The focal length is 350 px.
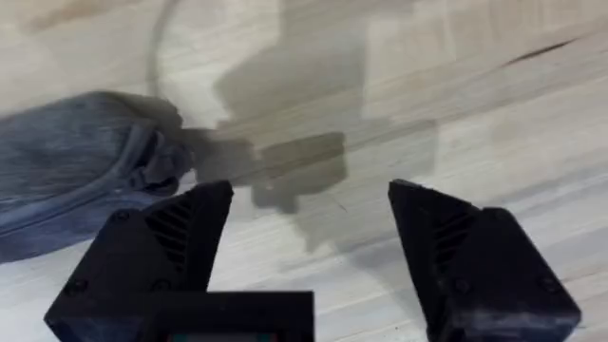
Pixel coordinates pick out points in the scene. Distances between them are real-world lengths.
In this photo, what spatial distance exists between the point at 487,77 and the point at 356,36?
0.348ft

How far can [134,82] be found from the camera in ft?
0.766

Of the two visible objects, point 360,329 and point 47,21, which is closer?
point 47,21

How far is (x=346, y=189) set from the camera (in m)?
0.280

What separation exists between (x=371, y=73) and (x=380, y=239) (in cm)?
14.1

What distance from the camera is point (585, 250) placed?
331mm

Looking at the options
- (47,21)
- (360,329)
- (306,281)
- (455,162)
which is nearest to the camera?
(47,21)

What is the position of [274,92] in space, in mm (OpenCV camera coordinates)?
(-24, -52, 247)

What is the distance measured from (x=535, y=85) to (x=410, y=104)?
9.9cm

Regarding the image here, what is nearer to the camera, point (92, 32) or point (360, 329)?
point (92, 32)

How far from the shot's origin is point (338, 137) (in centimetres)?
26.4

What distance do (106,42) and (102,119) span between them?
52 millimetres

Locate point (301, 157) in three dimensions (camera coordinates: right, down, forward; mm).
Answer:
(-5, -7, 266)

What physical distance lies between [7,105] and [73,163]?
7.6cm

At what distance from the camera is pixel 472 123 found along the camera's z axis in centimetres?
27.2

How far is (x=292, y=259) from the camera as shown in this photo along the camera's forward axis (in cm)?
29.8

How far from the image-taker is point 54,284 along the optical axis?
0.919 ft

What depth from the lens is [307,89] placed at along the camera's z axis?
0.248 m

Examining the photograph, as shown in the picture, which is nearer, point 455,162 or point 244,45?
point 244,45

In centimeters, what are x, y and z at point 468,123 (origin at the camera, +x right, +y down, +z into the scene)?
(12.6, -3.3, 27.2)

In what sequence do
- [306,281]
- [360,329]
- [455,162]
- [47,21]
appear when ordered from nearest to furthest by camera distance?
[47,21]
[455,162]
[306,281]
[360,329]

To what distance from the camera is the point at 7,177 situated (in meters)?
0.198

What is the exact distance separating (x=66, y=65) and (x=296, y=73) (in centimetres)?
15.0
